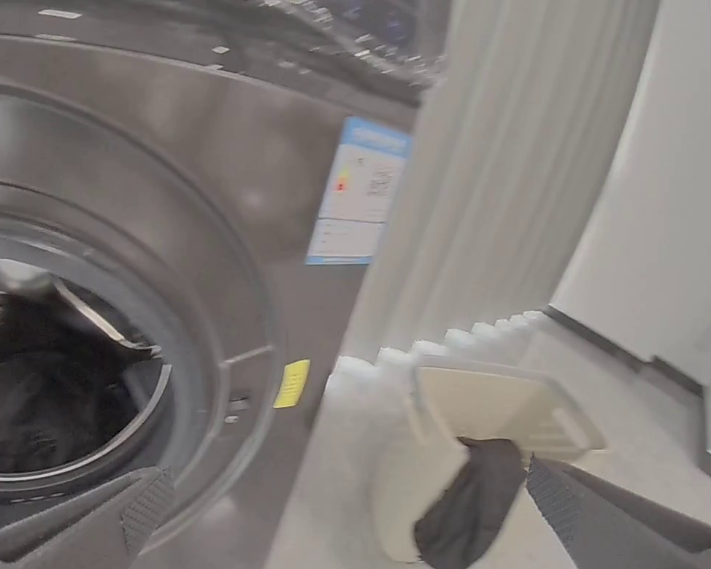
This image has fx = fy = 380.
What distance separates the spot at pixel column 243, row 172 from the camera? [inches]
8.4 in
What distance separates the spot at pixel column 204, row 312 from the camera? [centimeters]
25.5 cm
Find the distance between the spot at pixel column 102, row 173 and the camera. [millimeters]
171 mm
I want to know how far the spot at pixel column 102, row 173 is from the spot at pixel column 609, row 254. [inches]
100.1 in
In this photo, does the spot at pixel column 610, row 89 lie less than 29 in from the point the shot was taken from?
No
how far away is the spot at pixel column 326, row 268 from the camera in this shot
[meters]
0.292 m
